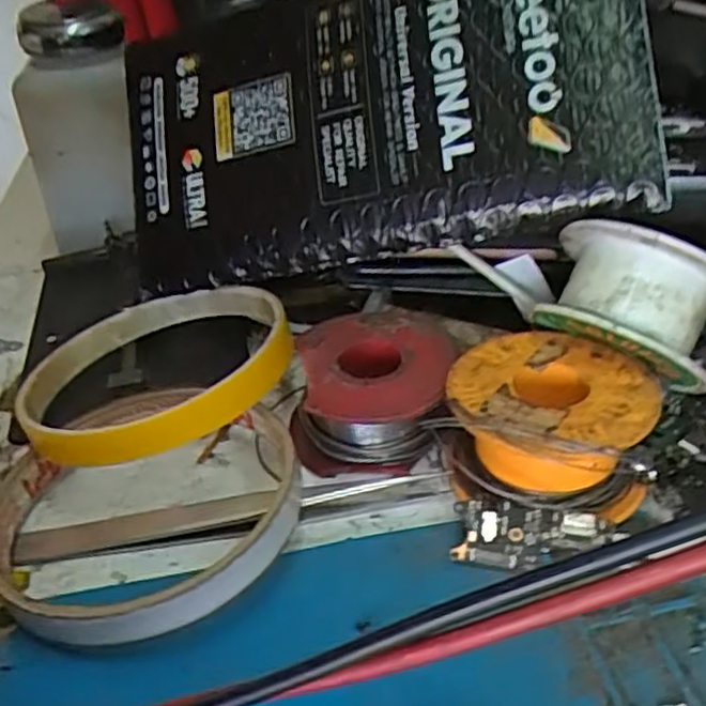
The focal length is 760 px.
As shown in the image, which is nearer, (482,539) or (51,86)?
(482,539)

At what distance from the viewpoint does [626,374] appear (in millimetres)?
200

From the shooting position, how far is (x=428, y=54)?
0.23m

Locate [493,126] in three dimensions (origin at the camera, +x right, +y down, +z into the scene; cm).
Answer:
(4.1, -6.6, 22.2)

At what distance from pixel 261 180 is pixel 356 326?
0.197 feet

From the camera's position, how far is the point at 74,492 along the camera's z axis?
0.732ft

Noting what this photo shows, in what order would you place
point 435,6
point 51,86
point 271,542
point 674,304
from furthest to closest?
point 51,86, point 435,6, point 674,304, point 271,542

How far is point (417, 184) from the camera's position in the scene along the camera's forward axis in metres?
0.23

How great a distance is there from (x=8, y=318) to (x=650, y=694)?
0.27m

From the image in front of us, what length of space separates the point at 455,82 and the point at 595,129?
1.73 inches

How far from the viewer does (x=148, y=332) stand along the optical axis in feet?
0.87

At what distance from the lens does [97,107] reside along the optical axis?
30.6 cm

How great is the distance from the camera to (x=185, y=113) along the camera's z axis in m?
0.27

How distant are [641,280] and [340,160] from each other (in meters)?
0.10

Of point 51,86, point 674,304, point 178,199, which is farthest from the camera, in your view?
point 51,86

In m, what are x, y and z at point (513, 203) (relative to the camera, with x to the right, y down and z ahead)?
(0.046, -0.043, 0.218)

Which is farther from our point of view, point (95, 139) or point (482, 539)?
point (95, 139)

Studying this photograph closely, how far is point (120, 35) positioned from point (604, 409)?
238mm

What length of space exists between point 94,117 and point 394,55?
0.14 metres

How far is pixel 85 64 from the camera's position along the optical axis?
312 millimetres

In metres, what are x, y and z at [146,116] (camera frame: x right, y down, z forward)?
(-0.075, -0.086, 0.274)

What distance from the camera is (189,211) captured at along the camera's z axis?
26.0 centimetres
